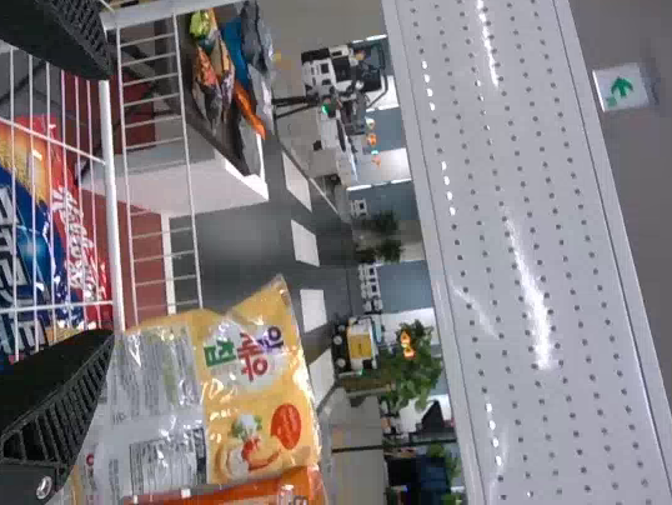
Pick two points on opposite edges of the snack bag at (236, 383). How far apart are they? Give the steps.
Actual size ≈ 18.6 cm
Edges: (109, 406), (307, 371)
Size in the image = √((307 - 109)² + (406 - 371)²) = 201 px
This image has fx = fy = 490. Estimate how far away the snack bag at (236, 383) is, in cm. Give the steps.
Distance = focal length · actual size / size in the image = 490 · 18.6 / 201 = 45.3 cm
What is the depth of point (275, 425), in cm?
46.4
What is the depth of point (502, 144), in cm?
49.6
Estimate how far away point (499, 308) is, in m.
0.472
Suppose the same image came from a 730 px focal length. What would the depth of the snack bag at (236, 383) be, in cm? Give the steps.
Distance = focal length · actual size / size in the image = 730 · 18.6 / 201 = 67.6 cm
